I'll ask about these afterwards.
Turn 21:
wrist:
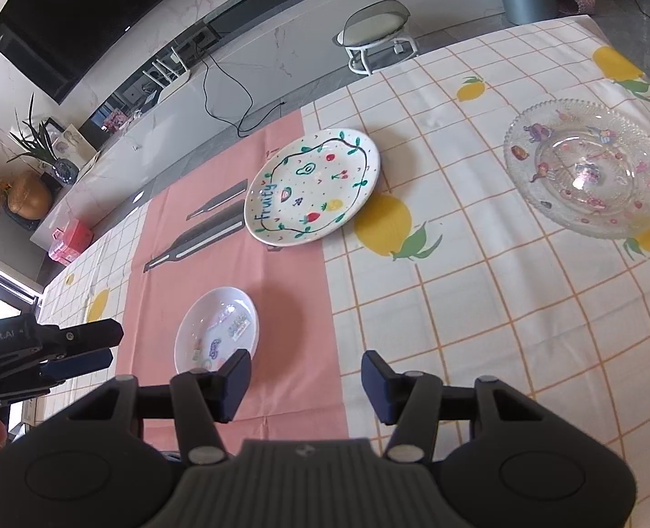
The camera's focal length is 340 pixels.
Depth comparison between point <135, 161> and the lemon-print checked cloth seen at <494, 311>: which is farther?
point <135, 161>
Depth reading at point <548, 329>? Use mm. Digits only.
169
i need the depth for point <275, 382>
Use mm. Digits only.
236
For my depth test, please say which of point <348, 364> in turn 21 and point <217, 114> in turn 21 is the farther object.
point <217, 114> in turn 21
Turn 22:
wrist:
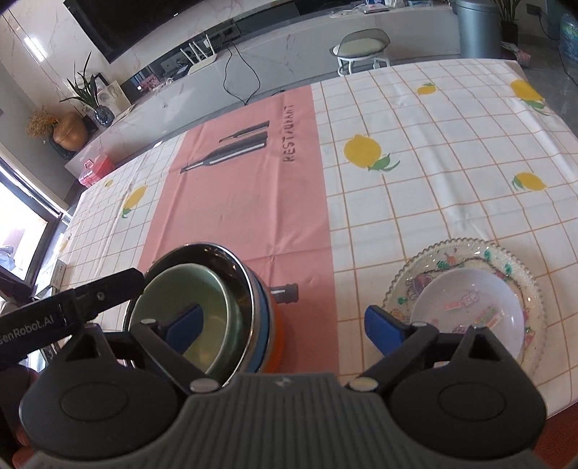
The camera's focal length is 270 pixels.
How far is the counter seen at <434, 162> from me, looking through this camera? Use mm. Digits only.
264
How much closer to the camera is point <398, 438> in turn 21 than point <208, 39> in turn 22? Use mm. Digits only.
1144
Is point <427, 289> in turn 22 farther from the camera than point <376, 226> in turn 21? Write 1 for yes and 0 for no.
0
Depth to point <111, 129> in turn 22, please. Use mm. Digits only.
1507
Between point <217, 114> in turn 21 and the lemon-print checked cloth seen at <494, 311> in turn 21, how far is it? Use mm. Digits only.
1456
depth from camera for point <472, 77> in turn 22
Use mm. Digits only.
316
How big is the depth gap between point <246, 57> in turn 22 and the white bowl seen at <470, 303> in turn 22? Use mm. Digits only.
1001
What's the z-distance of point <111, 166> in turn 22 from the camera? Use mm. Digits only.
1663
